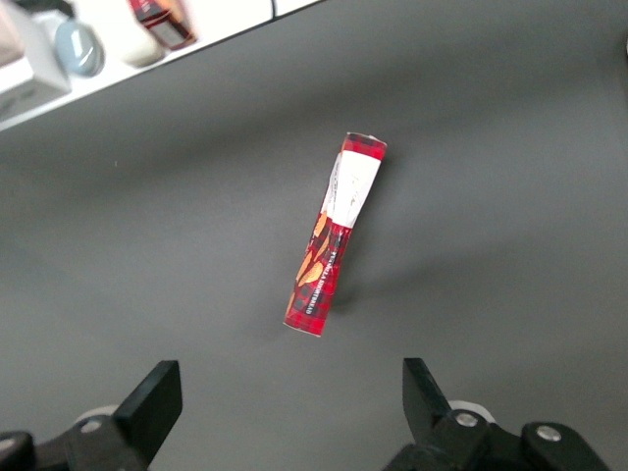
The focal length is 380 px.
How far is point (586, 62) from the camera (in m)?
0.454
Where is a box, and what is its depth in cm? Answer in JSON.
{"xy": [334, 236], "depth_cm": 38.0}
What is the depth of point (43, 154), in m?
0.494
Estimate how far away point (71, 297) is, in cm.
51.2
